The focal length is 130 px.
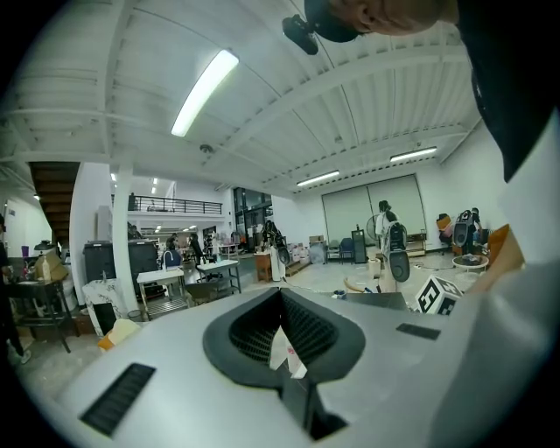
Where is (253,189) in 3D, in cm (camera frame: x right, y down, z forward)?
(-77.4, -102.8, 383.9)

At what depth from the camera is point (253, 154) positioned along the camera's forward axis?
2547 mm

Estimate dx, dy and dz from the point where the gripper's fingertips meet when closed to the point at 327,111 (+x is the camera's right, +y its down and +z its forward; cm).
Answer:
(70.7, -171.6, 143.4)

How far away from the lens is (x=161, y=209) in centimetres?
583.6

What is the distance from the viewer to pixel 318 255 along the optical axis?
4.503 m

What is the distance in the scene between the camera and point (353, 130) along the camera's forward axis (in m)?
1.942

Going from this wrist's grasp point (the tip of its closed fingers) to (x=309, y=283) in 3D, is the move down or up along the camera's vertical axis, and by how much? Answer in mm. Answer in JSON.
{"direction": "down", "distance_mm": 1350}

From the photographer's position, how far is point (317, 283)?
280.8cm

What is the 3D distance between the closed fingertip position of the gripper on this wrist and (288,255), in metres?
3.513

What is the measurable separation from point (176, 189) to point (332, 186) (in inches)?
307.51

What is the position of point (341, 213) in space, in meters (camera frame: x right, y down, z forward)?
(2.243, -0.355, 4.488)

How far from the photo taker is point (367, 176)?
12.842ft

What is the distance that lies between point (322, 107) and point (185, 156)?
2.550 metres

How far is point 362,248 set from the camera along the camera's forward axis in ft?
12.132

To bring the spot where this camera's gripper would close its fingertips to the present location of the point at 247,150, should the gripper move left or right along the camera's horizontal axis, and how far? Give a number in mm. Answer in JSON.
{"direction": "left", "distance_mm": 635}

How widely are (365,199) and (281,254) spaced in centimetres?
341.3

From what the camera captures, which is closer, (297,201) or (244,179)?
(244,179)

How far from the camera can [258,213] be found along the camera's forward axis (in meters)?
5.509

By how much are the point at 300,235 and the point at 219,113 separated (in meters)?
4.559

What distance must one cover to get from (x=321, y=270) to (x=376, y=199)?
3074mm

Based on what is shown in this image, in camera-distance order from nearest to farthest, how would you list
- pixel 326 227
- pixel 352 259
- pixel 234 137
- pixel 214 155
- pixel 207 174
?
pixel 234 137, pixel 214 155, pixel 207 174, pixel 352 259, pixel 326 227

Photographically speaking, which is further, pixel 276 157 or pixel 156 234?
pixel 156 234

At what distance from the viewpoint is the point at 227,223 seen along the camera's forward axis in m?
5.885

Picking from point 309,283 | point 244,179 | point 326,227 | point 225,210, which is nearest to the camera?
point 309,283

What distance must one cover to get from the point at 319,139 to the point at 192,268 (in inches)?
218.25

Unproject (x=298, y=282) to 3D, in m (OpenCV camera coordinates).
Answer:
(0.480, 1.438, 3.076)

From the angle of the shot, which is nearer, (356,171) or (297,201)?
(356,171)
